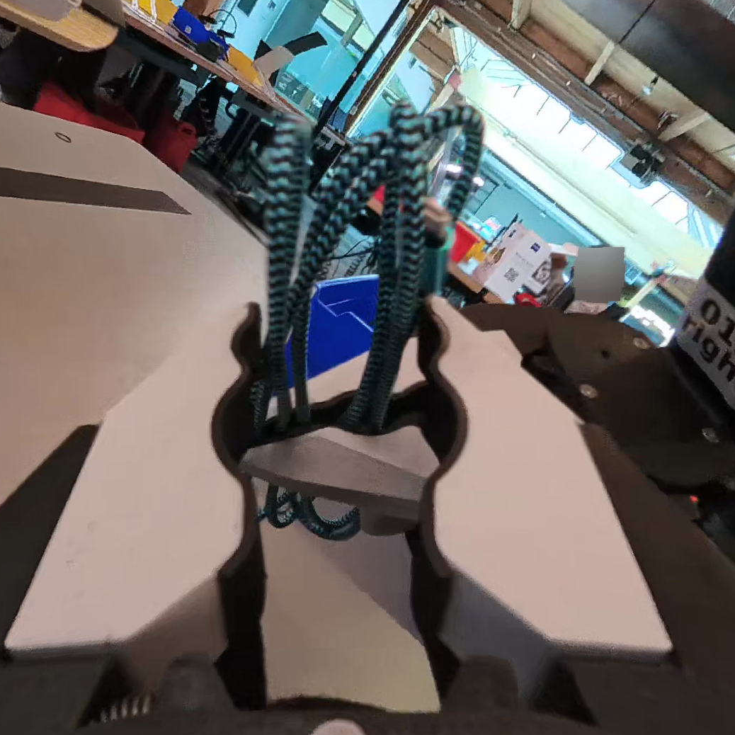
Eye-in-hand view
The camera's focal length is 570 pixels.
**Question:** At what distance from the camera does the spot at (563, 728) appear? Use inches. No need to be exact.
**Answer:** Roughly 2 inches.

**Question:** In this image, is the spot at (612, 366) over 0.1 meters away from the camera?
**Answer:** Yes.

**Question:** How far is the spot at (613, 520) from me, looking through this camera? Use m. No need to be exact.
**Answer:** Roughly 0.08 meters.

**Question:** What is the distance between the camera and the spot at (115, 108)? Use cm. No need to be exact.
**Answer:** Roughly 275 centimeters.

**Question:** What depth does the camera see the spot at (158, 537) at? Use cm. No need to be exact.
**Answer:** Roughly 7 centimeters.

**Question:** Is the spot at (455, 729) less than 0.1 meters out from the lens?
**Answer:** Yes.

